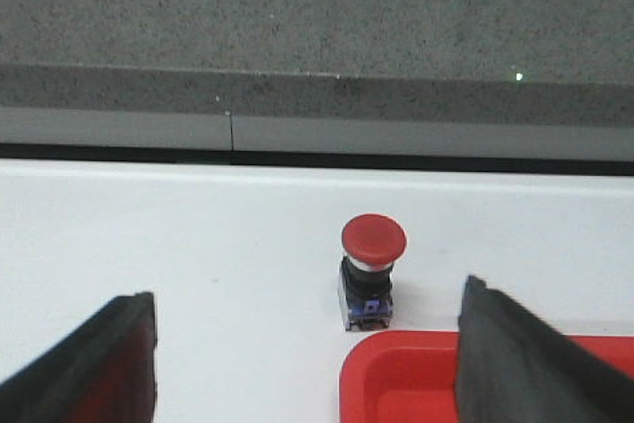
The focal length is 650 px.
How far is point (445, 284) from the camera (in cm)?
45.3
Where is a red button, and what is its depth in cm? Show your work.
Location: (373, 238)
Edges: (353, 219), (394, 260)
Apparent size = √((394 - 353)² + (260 - 219)²) = 58 px
Physical size ≈ 3.6 cm
Distance from the camera = focal length × physical size / apparent size = 650 × 3.6 / 58 = 40.3 cm
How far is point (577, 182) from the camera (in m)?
0.531
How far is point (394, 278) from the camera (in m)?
0.456
